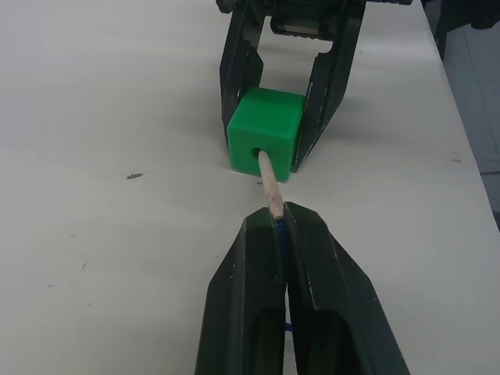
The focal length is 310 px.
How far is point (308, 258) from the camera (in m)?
0.066
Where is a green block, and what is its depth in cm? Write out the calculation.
Location: (264, 139)
Edge pixels: (227, 126), (297, 139)
Size in the image = √((297 - 227)² + (139 - 126)²) = 71 px
True size ≈ 3.0 cm
Depth = focal length × true size / size in the image = 310 × 3.0 / 71 = 13.1 cm
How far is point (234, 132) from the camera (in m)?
0.133
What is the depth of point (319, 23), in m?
0.151
